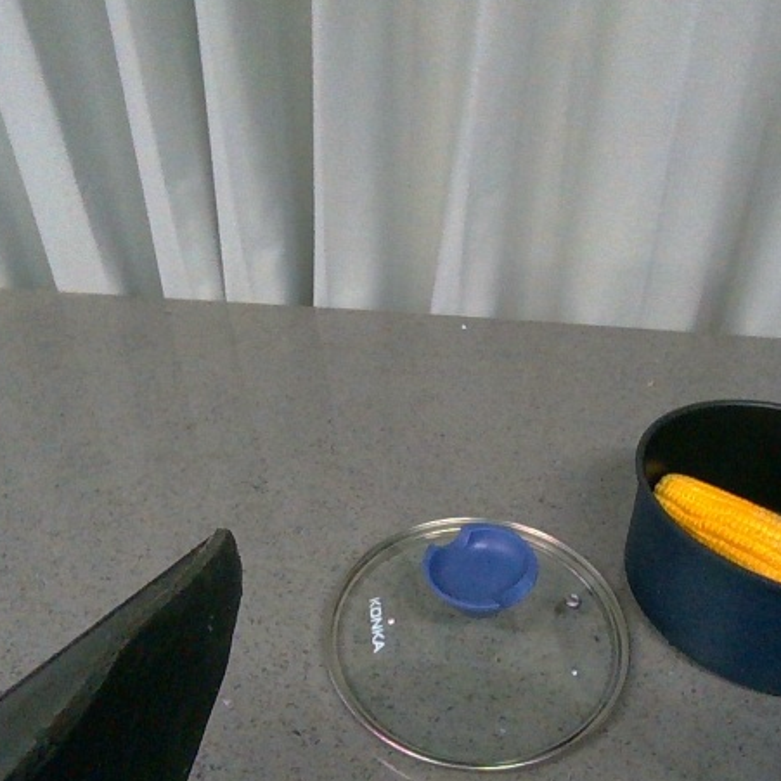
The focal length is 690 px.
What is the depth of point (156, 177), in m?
0.665
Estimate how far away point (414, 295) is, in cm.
75.7
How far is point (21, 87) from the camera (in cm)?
64.2
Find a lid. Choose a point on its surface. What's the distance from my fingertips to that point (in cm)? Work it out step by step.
Where the fingertips would meet: pixel (507, 559), depth ≈ 10.2 cm
Lid: pixel (480, 638), depth ≈ 38.4 cm
Ahead = object depth - fingertip depth = 38.4 - 10.2 = 28.2 cm
Right of the fingertips ≈ 1.0 cm
Down from the fingertips ≈ 10.3 cm
Straight-line distance = sqrt(ahead^2 + right^2 + down^2) = sqrt(28.2^2 + 1.0^2 + 10.3^2) = 30.0 cm
